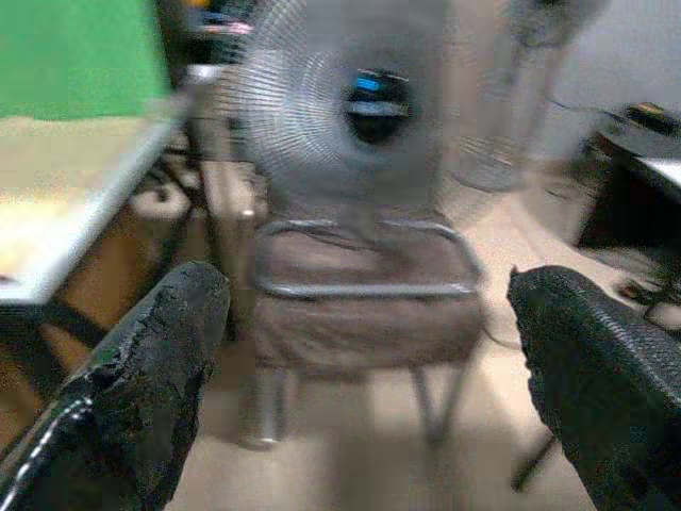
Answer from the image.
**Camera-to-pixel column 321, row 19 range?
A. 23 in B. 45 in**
A

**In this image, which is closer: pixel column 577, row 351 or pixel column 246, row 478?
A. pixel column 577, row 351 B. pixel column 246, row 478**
A

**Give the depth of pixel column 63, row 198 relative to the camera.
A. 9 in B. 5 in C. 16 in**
C

